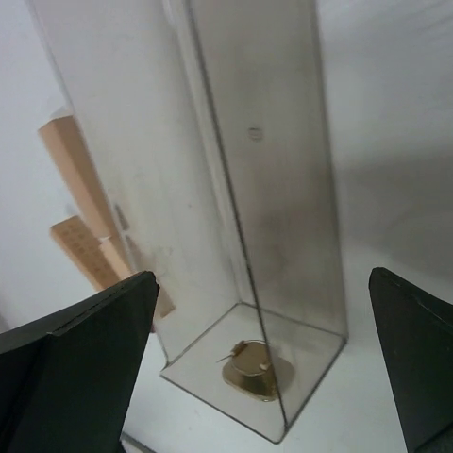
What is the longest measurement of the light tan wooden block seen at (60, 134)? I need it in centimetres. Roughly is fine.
around 9 cm
